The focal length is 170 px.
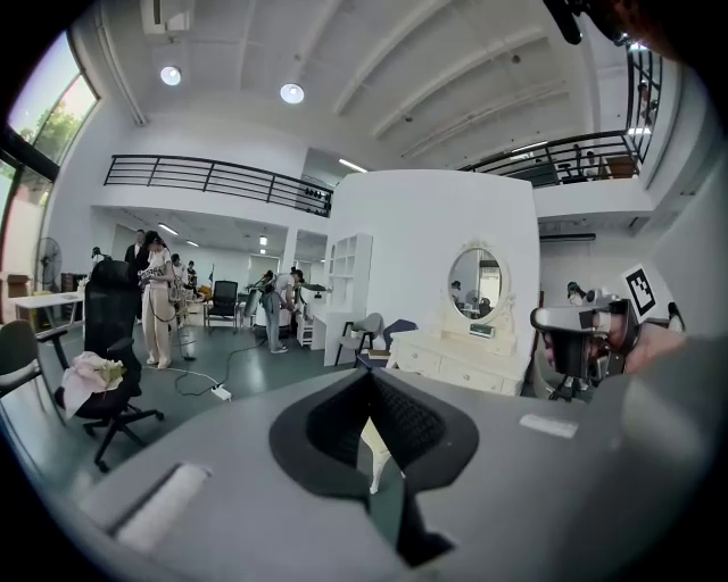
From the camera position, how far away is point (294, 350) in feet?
8.120

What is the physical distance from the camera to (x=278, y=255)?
201.19 inches

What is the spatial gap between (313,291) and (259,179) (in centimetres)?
271.7

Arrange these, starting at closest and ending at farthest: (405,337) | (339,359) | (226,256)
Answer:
(405,337), (339,359), (226,256)

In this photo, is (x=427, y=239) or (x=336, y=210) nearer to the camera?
(x=427, y=239)

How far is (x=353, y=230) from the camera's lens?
9.433 feet

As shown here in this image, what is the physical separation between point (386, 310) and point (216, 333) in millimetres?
3092

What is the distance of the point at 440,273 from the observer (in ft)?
4.817

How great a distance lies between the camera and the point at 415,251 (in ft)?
5.653

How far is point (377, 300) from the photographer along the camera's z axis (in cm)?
220.5

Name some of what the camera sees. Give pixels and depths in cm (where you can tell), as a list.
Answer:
- dressing table (462, 358): 87.7 cm
- stool leg (378, 459)

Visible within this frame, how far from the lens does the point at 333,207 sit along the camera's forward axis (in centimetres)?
369.1

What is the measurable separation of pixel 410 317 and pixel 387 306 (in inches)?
14.63

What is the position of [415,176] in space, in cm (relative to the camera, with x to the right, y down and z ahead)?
(57.9, -131.2, 175.9)

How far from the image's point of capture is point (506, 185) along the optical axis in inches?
38.69

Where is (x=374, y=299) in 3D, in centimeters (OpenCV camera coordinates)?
(11.6, 13.7, 224.3)

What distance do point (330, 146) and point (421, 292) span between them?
4.593 metres

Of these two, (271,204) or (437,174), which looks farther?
(271,204)
